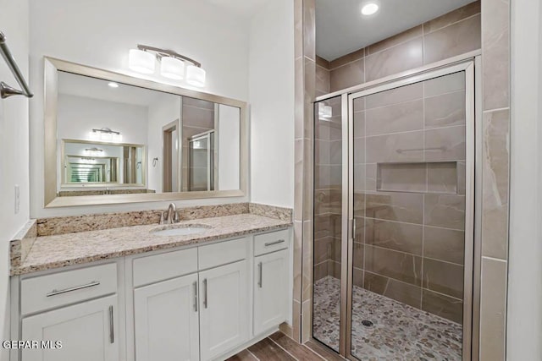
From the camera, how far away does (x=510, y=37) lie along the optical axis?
1021mm

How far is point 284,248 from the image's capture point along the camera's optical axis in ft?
6.19

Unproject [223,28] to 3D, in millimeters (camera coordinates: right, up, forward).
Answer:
(-429, 1368, 2189)

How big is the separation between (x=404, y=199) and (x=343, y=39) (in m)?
1.83

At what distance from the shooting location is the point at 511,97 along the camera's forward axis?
1.02 m

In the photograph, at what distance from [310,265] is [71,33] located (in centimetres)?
222

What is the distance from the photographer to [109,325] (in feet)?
3.75

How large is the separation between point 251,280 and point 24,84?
4.92 ft

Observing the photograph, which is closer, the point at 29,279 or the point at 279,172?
the point at 29,279

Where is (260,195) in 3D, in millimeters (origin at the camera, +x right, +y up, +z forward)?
(-96, -138, 2211)

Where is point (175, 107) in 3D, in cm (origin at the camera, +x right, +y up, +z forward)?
(-77, 59, 196)

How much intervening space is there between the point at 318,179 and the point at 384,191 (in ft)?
1.56

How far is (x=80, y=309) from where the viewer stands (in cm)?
107

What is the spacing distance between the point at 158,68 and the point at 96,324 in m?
1.69

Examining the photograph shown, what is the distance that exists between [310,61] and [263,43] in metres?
0.58

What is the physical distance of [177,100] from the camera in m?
1.96

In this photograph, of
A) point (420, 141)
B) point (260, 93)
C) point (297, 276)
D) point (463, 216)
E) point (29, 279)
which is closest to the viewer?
point (29, 279)

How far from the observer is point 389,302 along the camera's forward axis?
1948 mm

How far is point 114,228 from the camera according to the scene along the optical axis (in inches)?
64.0

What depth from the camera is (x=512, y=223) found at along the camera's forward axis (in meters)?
1.03

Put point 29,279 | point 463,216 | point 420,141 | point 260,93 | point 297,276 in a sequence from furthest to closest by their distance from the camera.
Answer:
point 260,93 > point 297,276 > point 420,141 > point 463,216 > point 29,279

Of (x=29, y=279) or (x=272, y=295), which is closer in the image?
(x=29, y=279)

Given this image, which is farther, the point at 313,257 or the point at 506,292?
the point at 313,257
